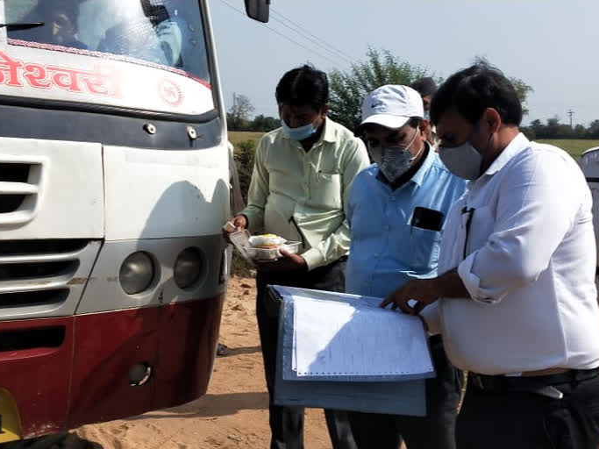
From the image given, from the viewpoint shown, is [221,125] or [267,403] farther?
[267,403]

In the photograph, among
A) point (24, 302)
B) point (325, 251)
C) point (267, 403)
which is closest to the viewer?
point (24, 302)

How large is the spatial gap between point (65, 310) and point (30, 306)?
13cm

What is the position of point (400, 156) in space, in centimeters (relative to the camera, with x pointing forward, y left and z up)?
(285, -40, 27)

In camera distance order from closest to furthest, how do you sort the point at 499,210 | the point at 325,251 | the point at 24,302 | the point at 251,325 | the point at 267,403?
the point at 499,210 → the point at 24,302 → the point at 325,251 → the point at 267,403 → the point at 251,325

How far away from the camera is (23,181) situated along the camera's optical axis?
2.76 m

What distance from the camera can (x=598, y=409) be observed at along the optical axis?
2.13 meters

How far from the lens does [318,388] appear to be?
7.22 feet

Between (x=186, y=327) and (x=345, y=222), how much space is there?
980mm

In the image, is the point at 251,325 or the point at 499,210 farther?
the point at 251,325

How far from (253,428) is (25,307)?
95.8 inches

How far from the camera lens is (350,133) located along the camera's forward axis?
3.73m

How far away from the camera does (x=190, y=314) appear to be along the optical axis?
3.25 m

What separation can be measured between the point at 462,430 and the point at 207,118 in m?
1.99

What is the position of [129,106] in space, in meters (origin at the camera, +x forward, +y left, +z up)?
(3.15, 0.75, 0.52)

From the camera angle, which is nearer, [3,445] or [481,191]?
[481,191]

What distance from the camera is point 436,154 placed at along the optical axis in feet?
9.77

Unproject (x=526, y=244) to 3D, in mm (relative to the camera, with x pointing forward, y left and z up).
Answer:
(1929, -615, -53)

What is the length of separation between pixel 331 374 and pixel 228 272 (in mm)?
1605

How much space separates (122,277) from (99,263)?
0.14 metres

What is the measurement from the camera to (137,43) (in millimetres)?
3388

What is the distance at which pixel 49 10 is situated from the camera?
3.16 m

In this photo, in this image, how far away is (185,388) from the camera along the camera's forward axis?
330 cm
